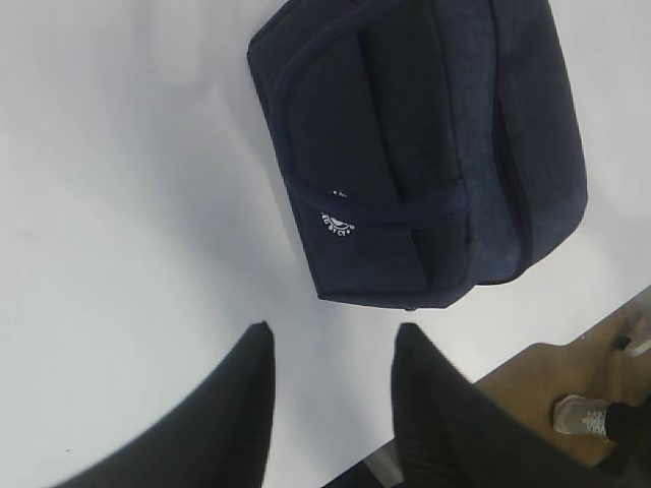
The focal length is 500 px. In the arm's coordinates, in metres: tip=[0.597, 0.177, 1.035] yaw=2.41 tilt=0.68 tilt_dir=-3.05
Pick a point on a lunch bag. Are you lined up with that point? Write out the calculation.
Lunch bag: at (427, 153)
Going straight down, the gripper lands at: (144, 312)
Error right in the image ~ 0.127 m
Error up in the image ~ 0.098 m
Image right, in the arm's axes = (cos(yaw), sin(yaw)) = (cos(2.41), sin(2.41)) = (-0.744, 0.668)
Image up, in the arm's axes = (-sin(yaw), cos(yaw)) = (-0.668, -0.744)
Move = error right * image right + error up * image up = 0.127 * (-0.744, 0.668) + 0.098 * (-0.668, -0.744) = (-0.160, 0.012) m
Goal = tip + move = (0.597, 0.177) + (-0.160, 0.012) = (0.437, 0.189) m
Length of the move = sqrt((-0.160)**2 + 0.012**2) = 0.160 m
Lined up (within 0.02 m)? 0.160 >= 0.02, so no
